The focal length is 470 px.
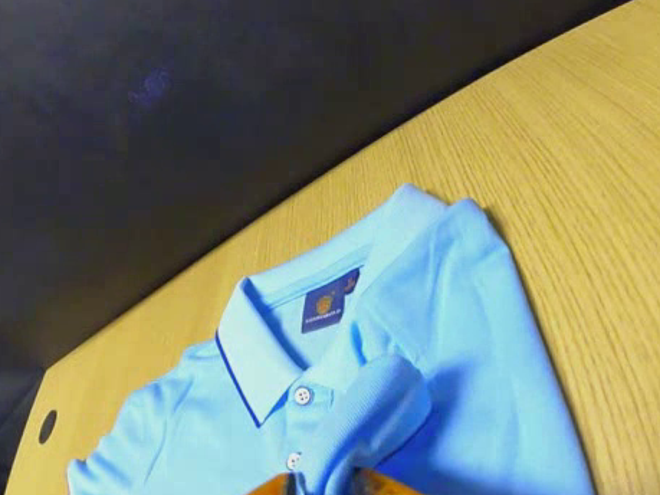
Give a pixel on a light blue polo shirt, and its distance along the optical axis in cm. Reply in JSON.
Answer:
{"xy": [485, 393], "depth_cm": 14.9}

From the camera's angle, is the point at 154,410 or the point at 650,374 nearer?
the point at 650,374

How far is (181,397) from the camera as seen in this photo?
0.892 feet

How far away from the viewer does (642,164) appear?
162 mm

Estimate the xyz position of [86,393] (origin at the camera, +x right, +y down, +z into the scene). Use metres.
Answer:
(-0.236, 0.158, 0.381)

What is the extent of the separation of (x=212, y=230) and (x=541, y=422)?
307 mm

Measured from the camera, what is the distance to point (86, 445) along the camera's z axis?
32.1cm

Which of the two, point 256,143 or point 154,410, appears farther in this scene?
point 256,143

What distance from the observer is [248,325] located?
0.25 m

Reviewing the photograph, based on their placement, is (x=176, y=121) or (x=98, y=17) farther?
(x=176, y=121)

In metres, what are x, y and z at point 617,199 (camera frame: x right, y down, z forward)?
(0.119, -0.024, 0.163)

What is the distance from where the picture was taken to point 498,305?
166 mm

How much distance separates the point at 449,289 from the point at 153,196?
256 millimetres

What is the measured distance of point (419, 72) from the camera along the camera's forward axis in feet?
0.93

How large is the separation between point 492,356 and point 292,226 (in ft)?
0.63

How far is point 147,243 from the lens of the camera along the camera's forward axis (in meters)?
0.38

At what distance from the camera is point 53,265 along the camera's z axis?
0.38 metres

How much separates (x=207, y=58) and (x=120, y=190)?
0.14 metres
